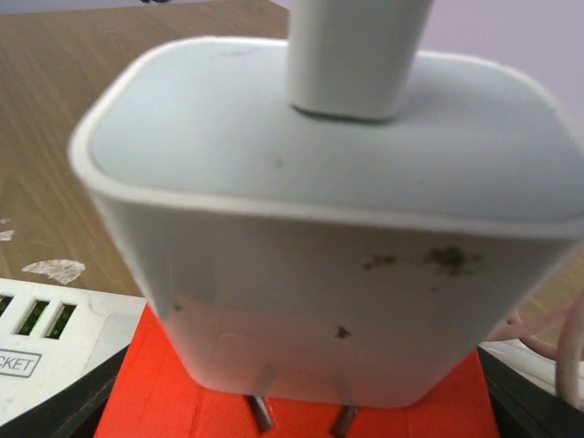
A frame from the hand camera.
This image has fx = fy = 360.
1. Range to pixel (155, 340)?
6.0 centimetres.
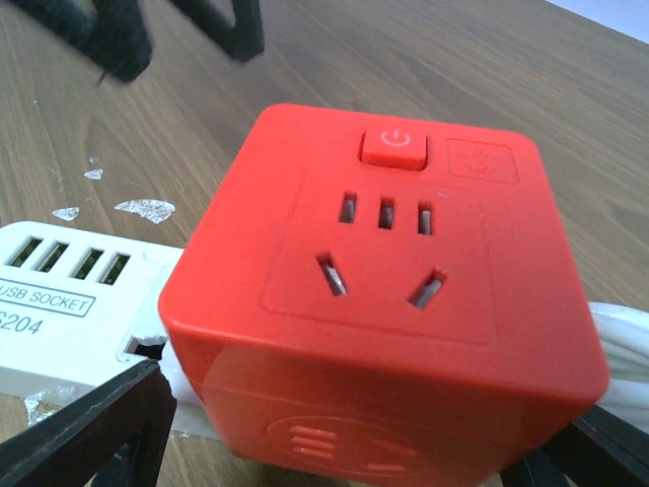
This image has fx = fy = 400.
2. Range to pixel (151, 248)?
13.3 centimetres.
